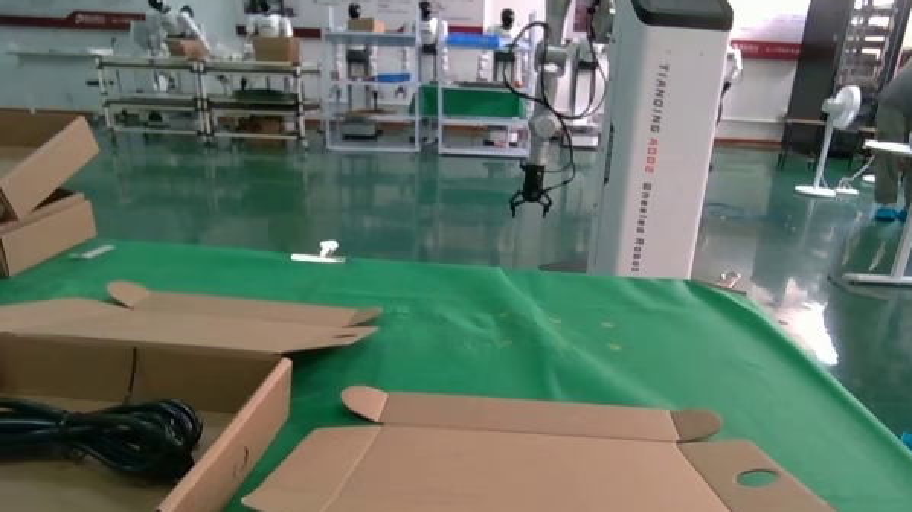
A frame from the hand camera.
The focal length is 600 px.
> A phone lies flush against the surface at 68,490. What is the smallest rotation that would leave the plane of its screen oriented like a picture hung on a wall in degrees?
87 deg.
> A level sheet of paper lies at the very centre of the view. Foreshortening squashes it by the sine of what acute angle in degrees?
18 deg.
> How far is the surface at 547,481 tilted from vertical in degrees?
71 deg.
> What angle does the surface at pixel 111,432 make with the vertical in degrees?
16 deg.
